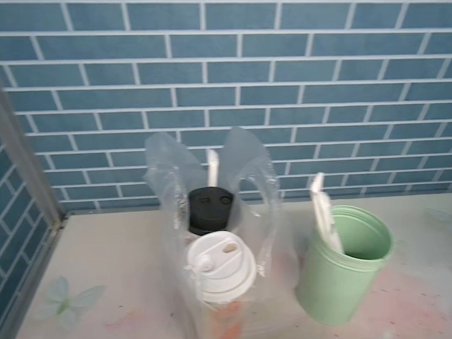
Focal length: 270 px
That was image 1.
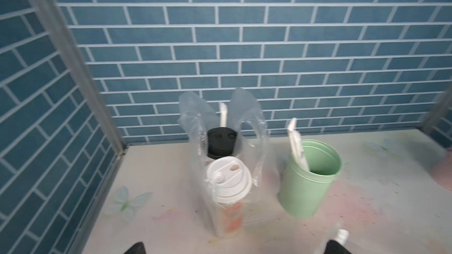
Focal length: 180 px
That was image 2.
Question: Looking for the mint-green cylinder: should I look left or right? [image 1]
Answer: right

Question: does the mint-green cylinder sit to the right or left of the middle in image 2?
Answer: right

